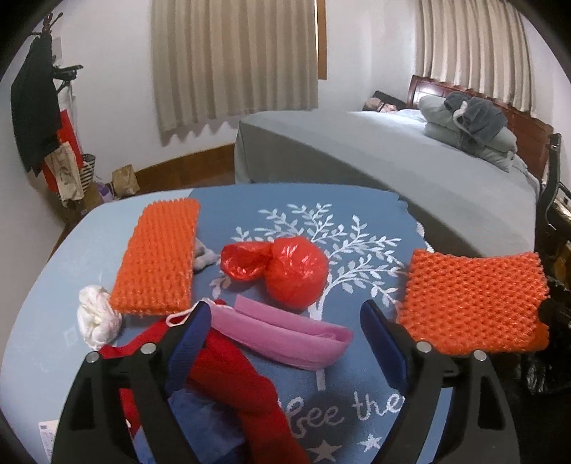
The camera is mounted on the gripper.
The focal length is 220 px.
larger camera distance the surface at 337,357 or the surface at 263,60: the surface at 263,60
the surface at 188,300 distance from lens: 137 mm
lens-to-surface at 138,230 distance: 168 mm
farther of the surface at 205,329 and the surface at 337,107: the surface at 337,107
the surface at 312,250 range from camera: 164 mm
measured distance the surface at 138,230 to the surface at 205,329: 129 mm
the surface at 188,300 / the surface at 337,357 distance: 105 mm
